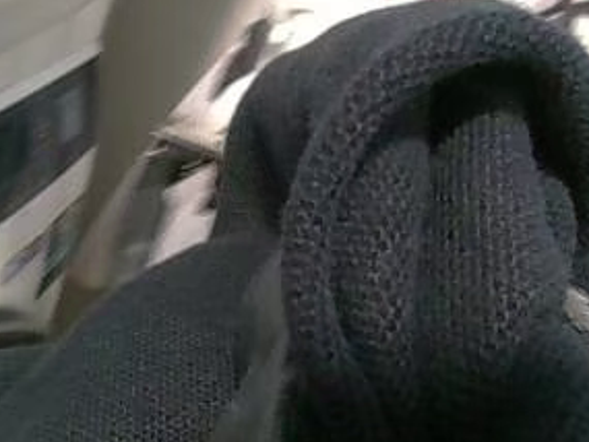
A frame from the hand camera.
What's the distance from my viewpoint to pixel x=563, y=180, in inches? A rough figure will do.
Around 3 in.
How far does pixel x=77, y=147 lie from the point of view of this shot, in inches? A rough figure will do.
Somewhere near 20 in.
Pixel x=538, y=248 closer than 2 in to the lens?
no
